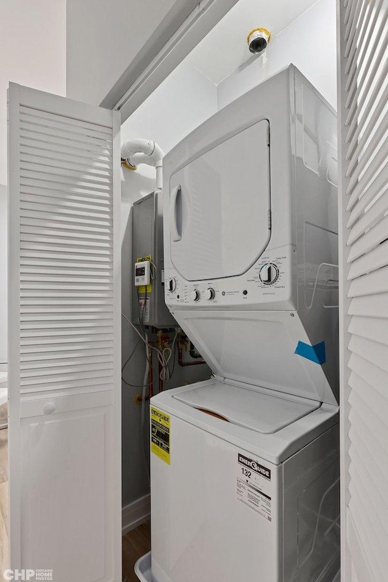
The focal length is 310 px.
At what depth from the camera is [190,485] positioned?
1.29 meters

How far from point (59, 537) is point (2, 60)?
301 centimetres

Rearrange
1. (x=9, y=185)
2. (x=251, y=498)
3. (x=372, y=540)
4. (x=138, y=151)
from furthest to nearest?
(x=138, y=151)
(x=9, y=185)
(x=251, y=498)
(x=372, y=540)

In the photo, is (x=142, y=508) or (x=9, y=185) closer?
(x=9, y=185)

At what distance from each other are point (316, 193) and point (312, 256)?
0.25 metres

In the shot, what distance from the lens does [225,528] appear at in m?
1.14

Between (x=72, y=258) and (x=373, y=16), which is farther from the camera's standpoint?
(x=72, y=258)

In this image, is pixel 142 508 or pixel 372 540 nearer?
pixel 372 540

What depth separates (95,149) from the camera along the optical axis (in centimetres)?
152

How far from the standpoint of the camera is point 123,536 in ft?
6.70

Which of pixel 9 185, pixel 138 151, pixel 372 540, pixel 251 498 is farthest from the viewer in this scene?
pixel 138 151

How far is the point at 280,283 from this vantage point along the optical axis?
1119mm

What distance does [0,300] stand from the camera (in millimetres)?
4501

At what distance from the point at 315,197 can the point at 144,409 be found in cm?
182

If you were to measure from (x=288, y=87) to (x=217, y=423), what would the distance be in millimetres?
1278

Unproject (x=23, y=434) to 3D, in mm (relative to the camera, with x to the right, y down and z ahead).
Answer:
(-727, 613, 1331)

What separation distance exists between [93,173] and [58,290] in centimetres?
60

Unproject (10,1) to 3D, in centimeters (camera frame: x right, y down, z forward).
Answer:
(-104, -164, 177)

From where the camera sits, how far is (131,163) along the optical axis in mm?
2190

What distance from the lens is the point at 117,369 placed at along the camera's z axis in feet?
5.13

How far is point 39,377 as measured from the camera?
4.53 ft

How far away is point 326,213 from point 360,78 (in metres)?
0.64

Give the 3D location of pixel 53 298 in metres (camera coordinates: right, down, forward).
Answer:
(-0.63, 0.03, 1.41)
